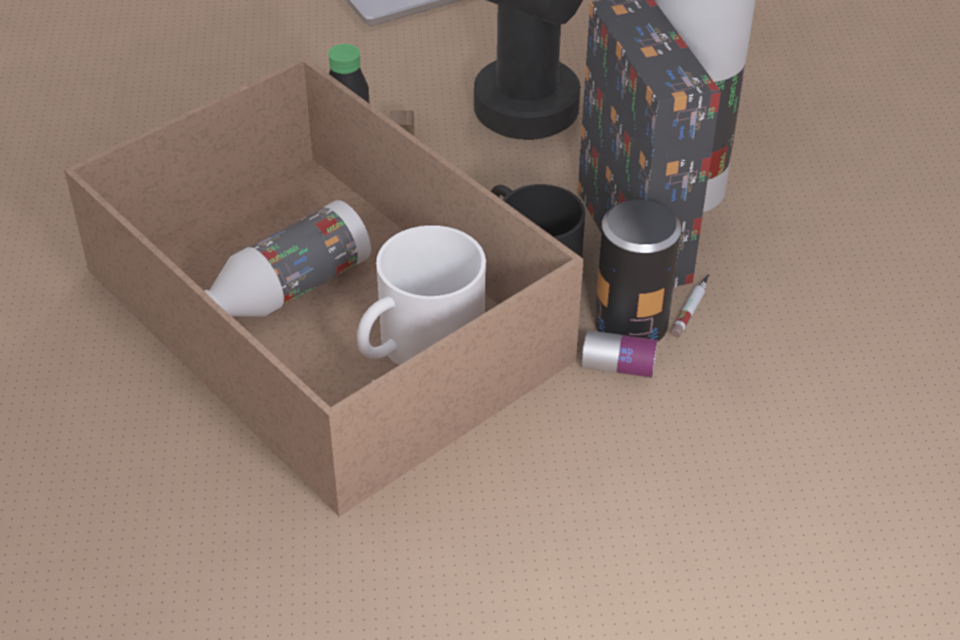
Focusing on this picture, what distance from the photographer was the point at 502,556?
1.151m

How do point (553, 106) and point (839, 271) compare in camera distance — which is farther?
point (553, 106)

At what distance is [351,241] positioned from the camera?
133.9cm

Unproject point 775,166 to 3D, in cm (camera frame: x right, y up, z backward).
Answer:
(29.7, 15.4, -149.6)

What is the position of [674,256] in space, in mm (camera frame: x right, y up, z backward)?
(163, 53, -1251)

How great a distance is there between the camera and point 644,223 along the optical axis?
1.246 m

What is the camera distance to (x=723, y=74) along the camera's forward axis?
1.332 metres

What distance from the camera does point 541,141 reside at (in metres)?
1.523

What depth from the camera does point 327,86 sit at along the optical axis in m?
1.401

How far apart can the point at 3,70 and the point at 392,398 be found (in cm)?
72.7

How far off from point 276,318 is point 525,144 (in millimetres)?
344

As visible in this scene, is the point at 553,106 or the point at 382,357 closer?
the point at 382,357

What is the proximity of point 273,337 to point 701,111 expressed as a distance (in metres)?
0.419

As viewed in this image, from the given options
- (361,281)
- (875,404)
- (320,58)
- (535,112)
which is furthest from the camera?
(320,58)

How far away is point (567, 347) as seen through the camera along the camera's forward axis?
4.194ft

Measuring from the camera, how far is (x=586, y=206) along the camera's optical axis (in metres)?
1.447

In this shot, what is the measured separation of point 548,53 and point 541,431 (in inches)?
16.95

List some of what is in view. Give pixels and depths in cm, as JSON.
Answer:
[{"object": "can", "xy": [637, 269], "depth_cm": 124.1}, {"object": "pen", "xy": [689, 308], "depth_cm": 133.5}]
